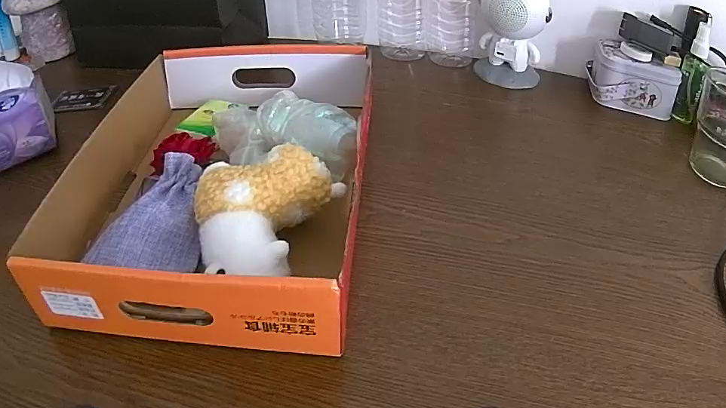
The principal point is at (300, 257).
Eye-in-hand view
Q1. Identify the plush toy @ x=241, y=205 and give its position relative to the camera as x, y, z in cm, using the axes x right, y up, z forward.
A1. [-3.3, 5.1, 38.2]

